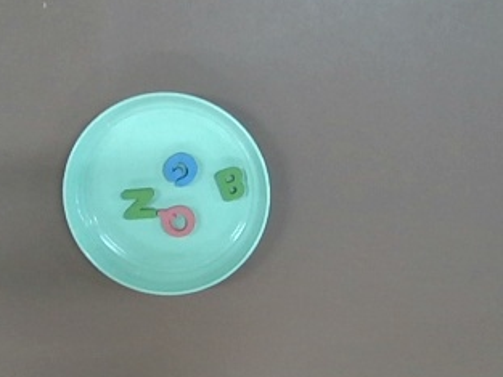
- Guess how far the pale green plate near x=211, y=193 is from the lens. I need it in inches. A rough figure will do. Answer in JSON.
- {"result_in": 24}
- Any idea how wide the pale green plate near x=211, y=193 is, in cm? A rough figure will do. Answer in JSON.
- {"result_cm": 20}
